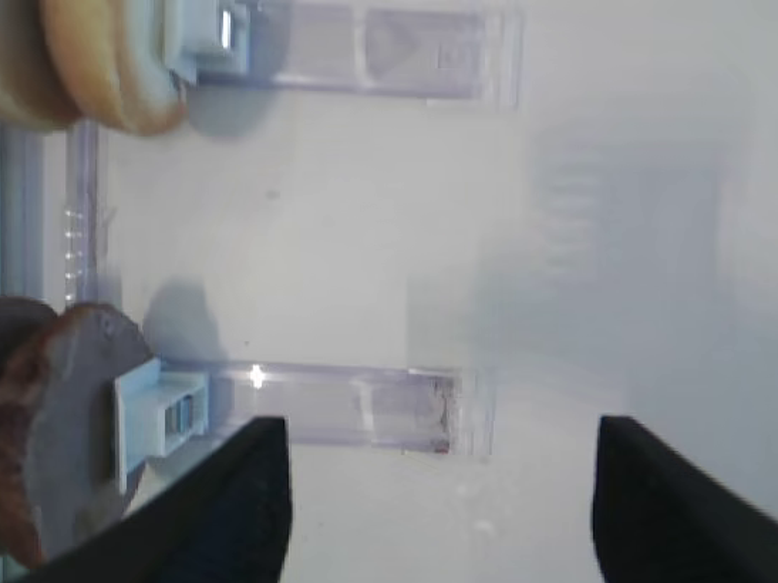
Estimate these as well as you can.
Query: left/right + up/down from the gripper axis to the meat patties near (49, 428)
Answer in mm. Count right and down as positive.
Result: [-118, 40]
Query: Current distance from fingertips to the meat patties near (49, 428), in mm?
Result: 148
